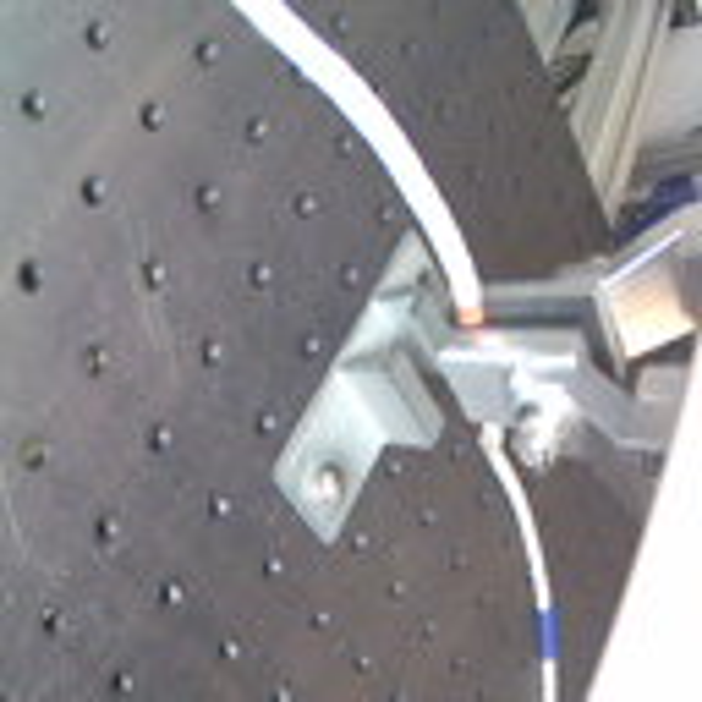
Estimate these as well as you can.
Which sits closer to the camera, the spot at pixel <326, 616> or the spot at pixel <139, 512>, in this frame? Answer: the spot at pixel <139, 512>
how far away is the spot at pixel <381, 30> from the camera in this shot Answer: 221 millimeters
If I drew a straight line from the spot at pixel <381, 30> to the spot at pixel <150, 68>, how long would it be? Answer: 99 millimeters
Does the spot at pixel <408, 616> appear deeper in the image than the spot at pixel <150, 68>? Yes or no? Answer: yes
depth from camera for the spot at pixel <222, 123> Answer: 180 millimeters
At what distance from the camera does the spot at pixel <485, 172> appear? Answer: 259 millimeters
